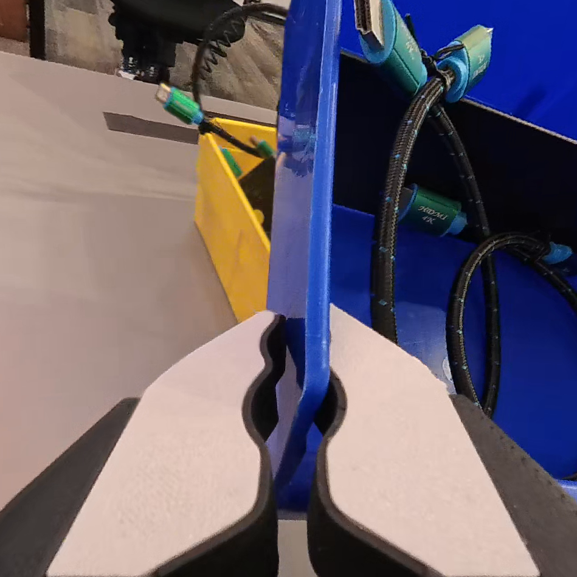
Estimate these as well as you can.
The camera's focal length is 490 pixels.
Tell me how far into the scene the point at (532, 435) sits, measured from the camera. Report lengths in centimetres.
That's 21.3 centimetres.

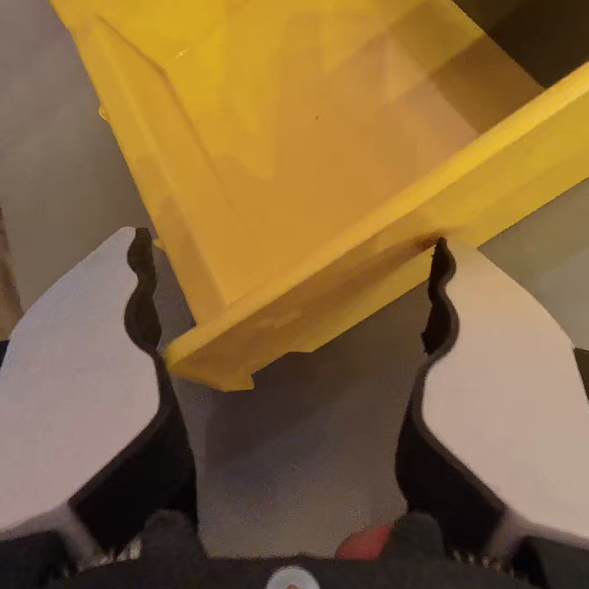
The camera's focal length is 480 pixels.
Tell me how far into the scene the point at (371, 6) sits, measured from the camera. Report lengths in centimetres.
That's 22.2 centimetres.

